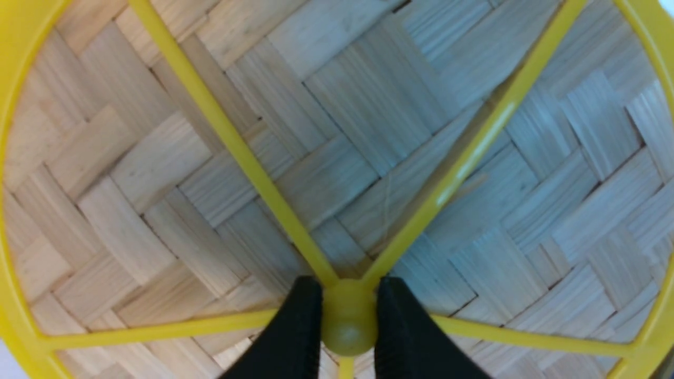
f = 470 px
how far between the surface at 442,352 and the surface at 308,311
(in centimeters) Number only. 2.8
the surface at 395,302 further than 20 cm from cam No.
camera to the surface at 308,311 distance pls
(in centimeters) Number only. 9.6
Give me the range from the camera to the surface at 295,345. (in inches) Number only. 3.3
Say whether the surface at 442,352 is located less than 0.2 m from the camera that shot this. Yes.
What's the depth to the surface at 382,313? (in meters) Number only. 0.104
